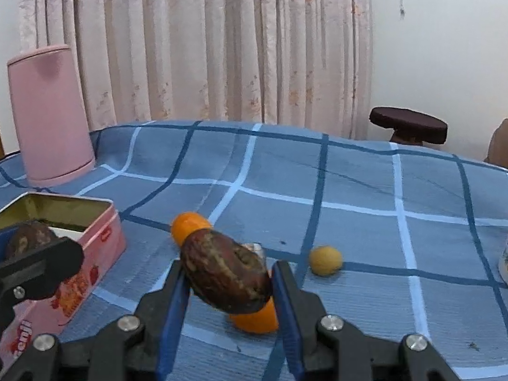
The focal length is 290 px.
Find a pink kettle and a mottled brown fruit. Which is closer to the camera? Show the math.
Pink kettle: at (44, 90), depth ≈ 36.0 cm
Mottled brown fruit: at (225, 272), depth ≈ 10.2 cm
Comparison: 10.2 < 36.0
Closer to the camera: mottled brown fruit
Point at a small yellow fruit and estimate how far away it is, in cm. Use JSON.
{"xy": [326, 260], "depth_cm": 22.5}
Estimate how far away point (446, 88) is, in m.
1.704
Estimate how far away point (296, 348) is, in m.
0.072
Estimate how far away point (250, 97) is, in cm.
142.1
